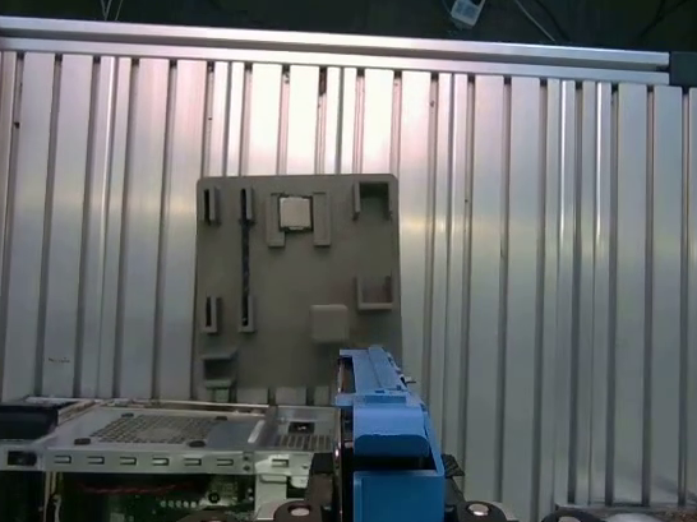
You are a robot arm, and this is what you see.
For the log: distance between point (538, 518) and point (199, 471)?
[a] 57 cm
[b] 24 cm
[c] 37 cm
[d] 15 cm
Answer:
c
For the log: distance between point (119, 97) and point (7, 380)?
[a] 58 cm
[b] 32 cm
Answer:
b
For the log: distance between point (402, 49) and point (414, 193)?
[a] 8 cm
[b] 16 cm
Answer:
b
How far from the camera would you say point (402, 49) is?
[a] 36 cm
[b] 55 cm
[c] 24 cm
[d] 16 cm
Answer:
b
